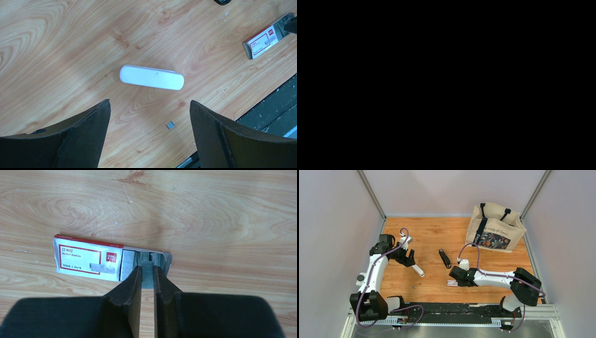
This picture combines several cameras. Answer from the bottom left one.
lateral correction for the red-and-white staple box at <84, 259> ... Left
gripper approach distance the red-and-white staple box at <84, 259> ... 1 centimeter
